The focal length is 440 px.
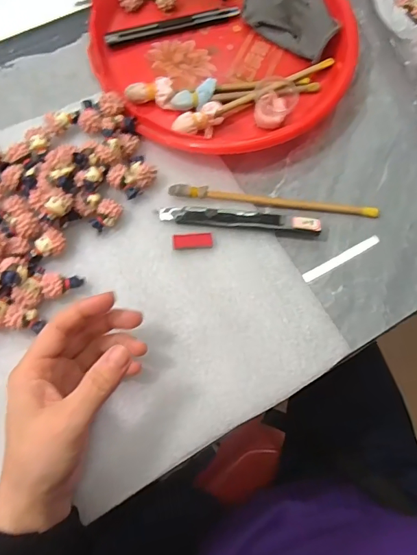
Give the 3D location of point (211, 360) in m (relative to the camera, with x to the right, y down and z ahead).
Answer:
(0.003, 0.064, 0.338)

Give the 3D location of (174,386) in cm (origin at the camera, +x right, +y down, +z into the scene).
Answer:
(-2.5, 8.2, 33.5)

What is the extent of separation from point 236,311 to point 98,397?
0.133 m

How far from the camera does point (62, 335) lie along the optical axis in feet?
0.930

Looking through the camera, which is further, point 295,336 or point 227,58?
point 227,58

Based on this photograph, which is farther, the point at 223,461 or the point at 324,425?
the point at 223,461

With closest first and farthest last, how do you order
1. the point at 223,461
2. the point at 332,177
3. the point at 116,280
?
the point at 116,280
the point at 332,177
the point at 223,461

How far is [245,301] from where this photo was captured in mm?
353

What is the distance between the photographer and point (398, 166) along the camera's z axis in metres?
0.403

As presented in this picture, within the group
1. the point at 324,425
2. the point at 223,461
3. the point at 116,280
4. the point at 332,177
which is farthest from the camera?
the point at 223,461

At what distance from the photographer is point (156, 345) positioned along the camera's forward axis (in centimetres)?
34.4

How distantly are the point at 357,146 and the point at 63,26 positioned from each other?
0.321 metres

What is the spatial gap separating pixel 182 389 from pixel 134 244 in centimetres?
12.4

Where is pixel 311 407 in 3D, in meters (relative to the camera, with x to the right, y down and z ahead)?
(0.125, 0.157, 0.532)

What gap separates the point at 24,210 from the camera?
0.352m

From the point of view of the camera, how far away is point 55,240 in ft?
1.134

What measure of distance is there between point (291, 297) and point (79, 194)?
0.629 feet

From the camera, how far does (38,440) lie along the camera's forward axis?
0.826 ft

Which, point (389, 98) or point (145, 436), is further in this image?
point (389, 98)

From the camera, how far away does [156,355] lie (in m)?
0.341

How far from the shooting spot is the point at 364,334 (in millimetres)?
352

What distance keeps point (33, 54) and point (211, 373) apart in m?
0.353

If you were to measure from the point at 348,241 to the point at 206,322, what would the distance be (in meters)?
0.144
